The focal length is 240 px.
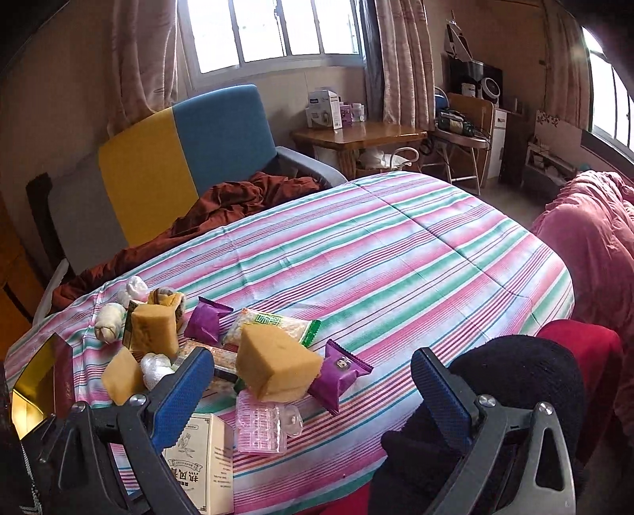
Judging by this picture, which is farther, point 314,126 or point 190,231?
point 314,126

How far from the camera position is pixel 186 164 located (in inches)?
31.84

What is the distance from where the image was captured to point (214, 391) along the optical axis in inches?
9.51

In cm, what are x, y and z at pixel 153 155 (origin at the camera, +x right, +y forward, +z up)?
(-63.2, 73.4, 48.2)

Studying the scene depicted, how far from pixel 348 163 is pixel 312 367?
908 millimetres

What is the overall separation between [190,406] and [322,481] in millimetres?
163

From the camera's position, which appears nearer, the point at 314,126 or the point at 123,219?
the point at 123,219

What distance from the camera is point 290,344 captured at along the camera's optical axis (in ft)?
0.70

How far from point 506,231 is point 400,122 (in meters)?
1.26

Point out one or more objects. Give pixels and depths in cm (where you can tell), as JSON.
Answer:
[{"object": "clear plastic clip", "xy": [263, 429]}, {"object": "open red box", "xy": [43, 380]}, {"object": "table", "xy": [396, 253], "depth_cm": 37.4}]

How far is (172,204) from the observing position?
0.85 m

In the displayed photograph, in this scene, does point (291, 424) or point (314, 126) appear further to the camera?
point (314, 126)

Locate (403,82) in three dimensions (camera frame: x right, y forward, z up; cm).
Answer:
(56.2, 105.6, 118.7)

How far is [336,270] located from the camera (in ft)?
1.19

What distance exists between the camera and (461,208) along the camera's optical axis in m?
0.45

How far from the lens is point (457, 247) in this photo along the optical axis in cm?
36.3

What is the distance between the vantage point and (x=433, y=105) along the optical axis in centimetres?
114.9

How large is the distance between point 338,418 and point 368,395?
0.04 metres
